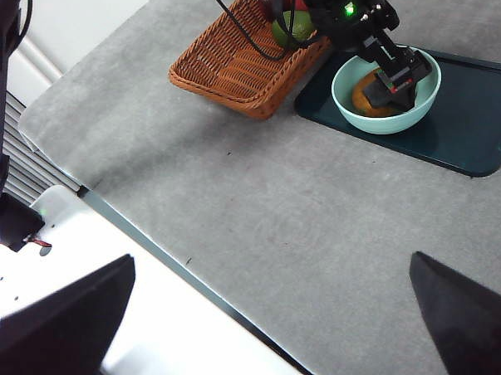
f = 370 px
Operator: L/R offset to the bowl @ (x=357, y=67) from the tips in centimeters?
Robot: With respect to the gripper tips, the lateral displacement of the bowl is 10.7 cm right.
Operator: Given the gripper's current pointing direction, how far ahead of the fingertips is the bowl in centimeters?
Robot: For the fingertips to be even with the bowl, the arm must advance 38.6 cm.
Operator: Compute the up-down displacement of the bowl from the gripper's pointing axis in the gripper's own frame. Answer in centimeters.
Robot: Viewed through the wrist-mounted camera, the bowl is displaced vertically from the gripper's boresight by 2.7 cm up.
